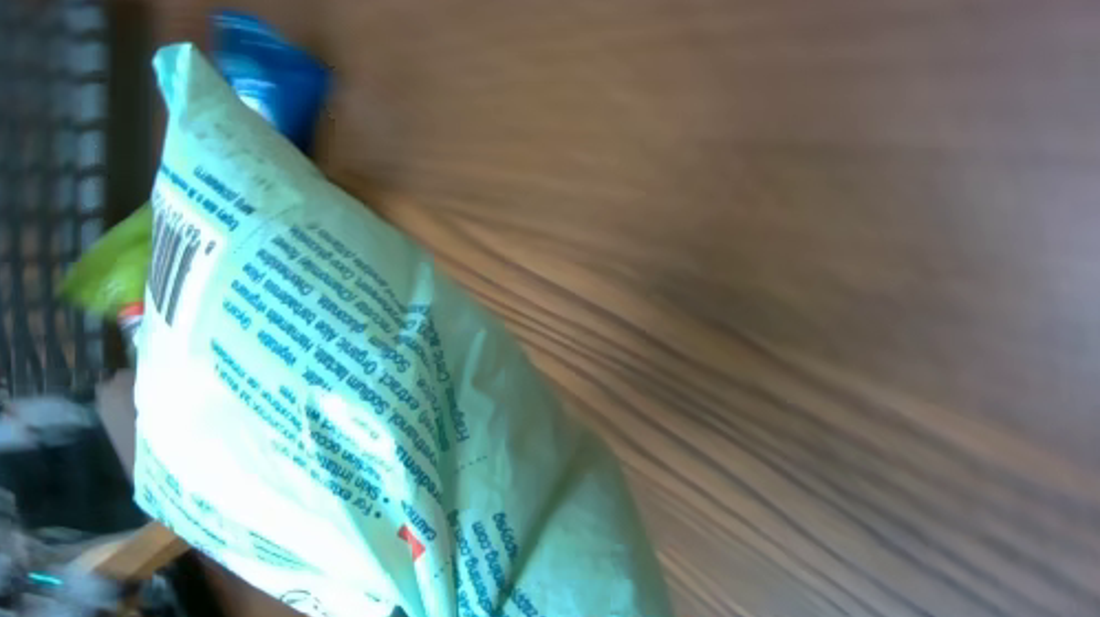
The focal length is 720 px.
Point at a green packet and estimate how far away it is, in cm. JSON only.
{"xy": [369, 461], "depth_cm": 8.2}
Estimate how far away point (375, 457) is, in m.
0.082
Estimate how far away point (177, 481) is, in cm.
10.2
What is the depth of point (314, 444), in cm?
8.6
